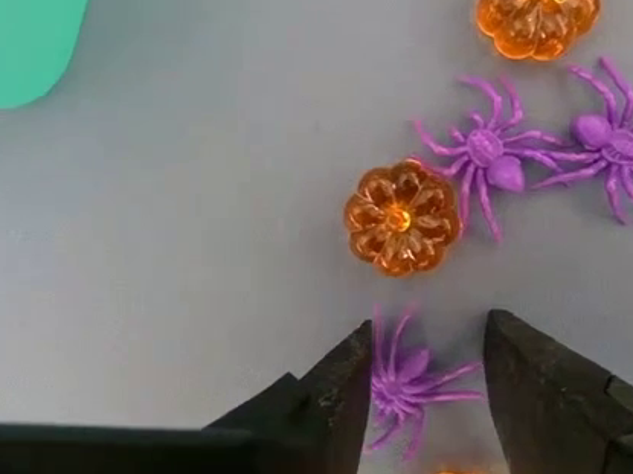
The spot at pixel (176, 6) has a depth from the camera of 10.0 centimetres.
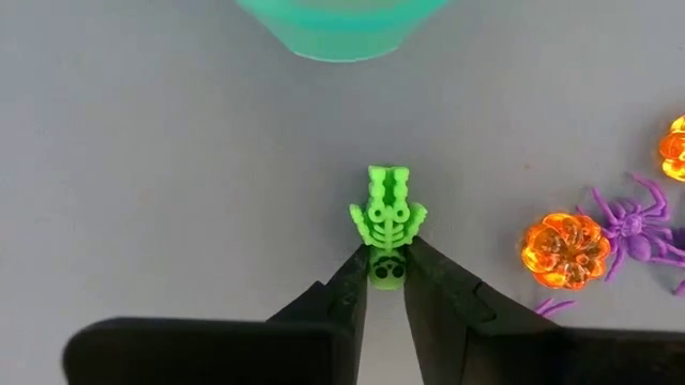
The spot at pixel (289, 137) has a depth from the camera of 10.0 centimetres.
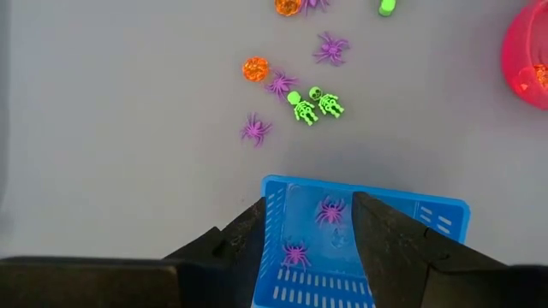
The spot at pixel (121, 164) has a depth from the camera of 29.0 centimetres.
